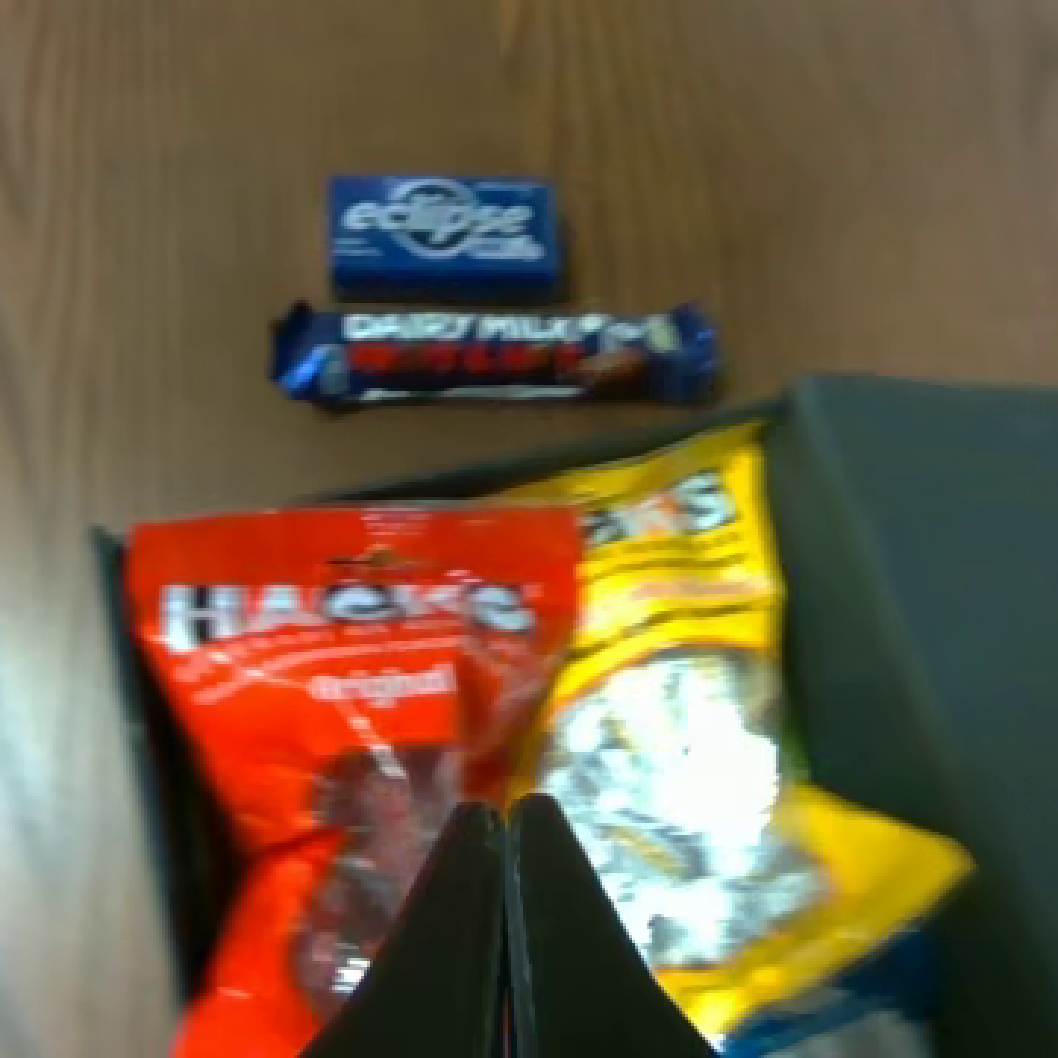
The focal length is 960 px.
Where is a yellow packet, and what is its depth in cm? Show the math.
Pixel: (765, 880)
Edge pixels: (574, 474), (816, 983)
Apparent span = sqrt((816 - 574)^2 + (983 - 474)^2) = 564 px
True span ≈ 14.0 cm
Distance from the camera = focal length * true span / apparent span = 960 * 14.0 / 564 = 23.8 cm
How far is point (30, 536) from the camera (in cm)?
29.3
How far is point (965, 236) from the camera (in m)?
0.382
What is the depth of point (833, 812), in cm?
23.7
